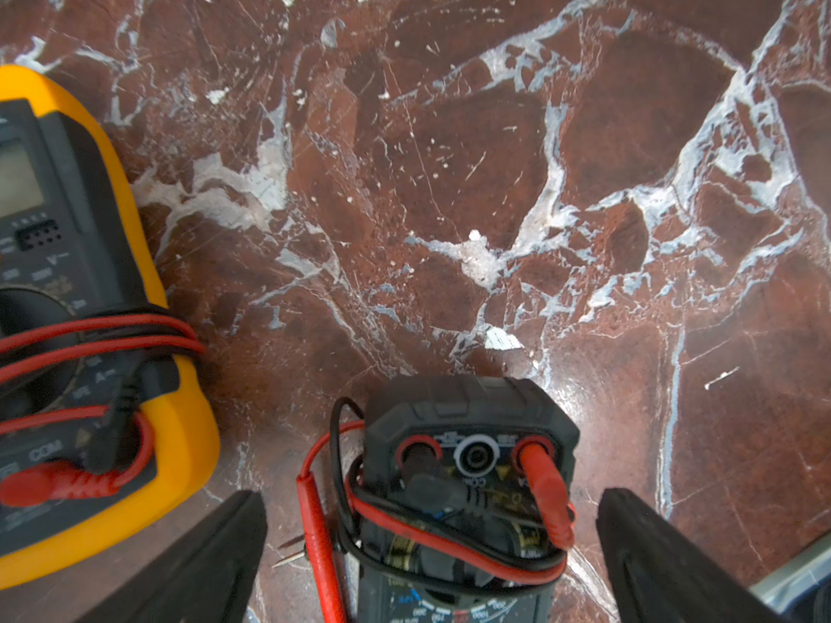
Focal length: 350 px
the yellow-cased multimeter offset left or right of the fingertips	116 mm to the left
Fingers up or down in cam image for the yellow-cased multimeter	up
approach-axis distance from the jaw tips to the yellow-cased multimeter	38 mm
